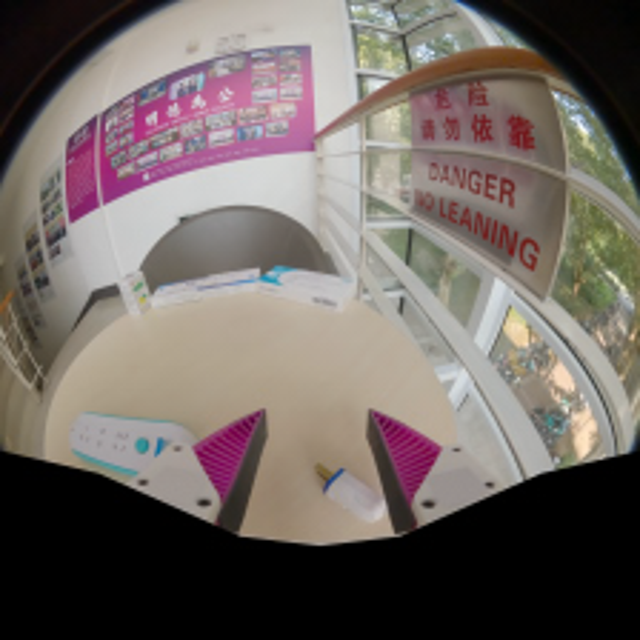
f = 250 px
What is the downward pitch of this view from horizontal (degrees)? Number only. 37
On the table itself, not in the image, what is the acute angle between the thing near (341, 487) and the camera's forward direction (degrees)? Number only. 47
